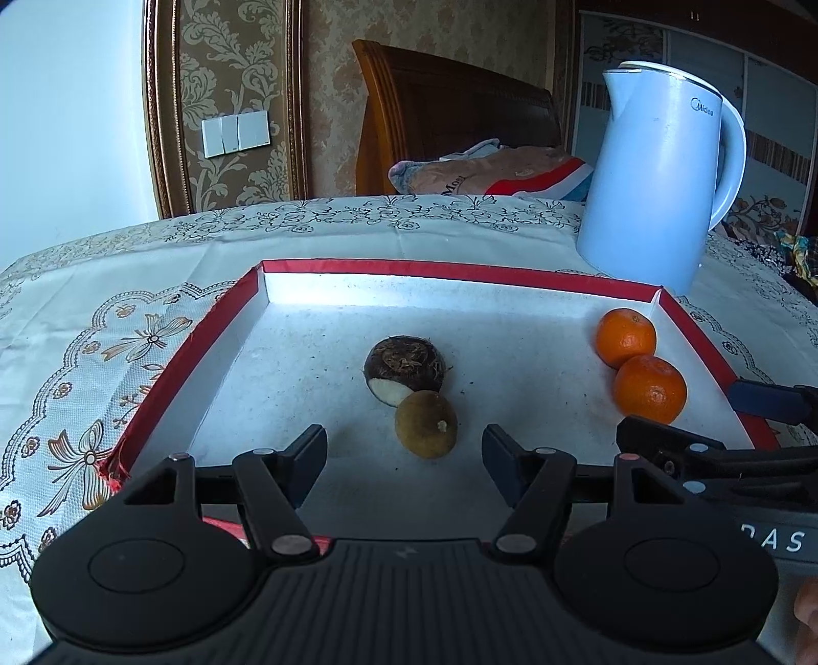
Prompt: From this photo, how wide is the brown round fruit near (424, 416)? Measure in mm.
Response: 27mm wide.

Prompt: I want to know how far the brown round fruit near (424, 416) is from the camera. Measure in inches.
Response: Around 6.4in.

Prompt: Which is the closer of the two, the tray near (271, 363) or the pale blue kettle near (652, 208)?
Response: The tray, by the look of it.

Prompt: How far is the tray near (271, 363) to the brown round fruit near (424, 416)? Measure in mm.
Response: Looks like 109mm.

